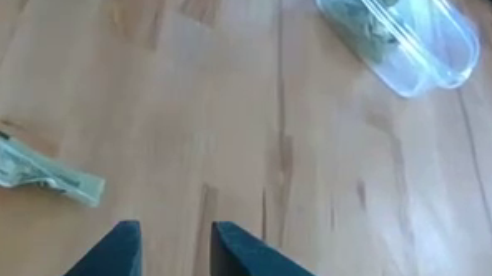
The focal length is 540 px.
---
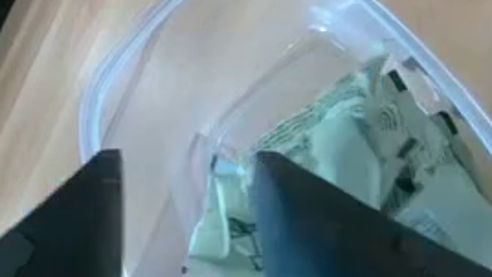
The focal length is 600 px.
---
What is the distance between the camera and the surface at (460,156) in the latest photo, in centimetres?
14.1 cm
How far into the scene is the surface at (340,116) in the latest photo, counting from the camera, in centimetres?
14.1 cm
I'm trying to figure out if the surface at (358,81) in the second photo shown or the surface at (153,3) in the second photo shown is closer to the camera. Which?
the surface at (358,81) in the second photo shown
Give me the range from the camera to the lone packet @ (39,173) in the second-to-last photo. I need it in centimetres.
25.3 cm
